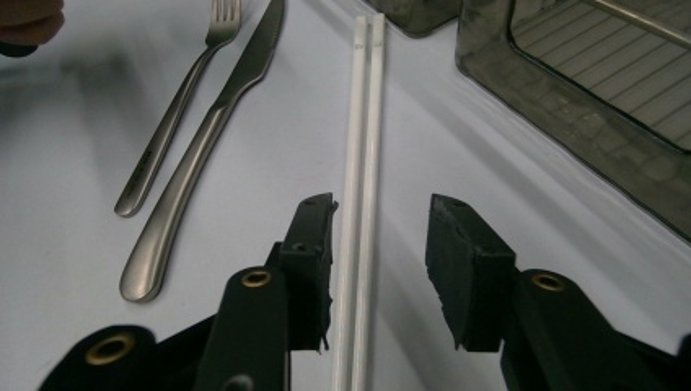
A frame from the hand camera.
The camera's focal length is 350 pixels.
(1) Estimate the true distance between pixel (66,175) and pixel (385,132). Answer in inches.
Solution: I'd say 7.2 inches.
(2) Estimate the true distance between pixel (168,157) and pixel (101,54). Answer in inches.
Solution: I'd say 5.4 inches.
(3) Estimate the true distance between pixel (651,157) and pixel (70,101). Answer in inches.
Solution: I'd say 12.5 inches.
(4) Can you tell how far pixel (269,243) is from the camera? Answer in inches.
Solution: About 6.1 inches from the camera.
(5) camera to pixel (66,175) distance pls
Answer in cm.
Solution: 20.2 centimeters.
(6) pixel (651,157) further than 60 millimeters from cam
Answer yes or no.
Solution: yes
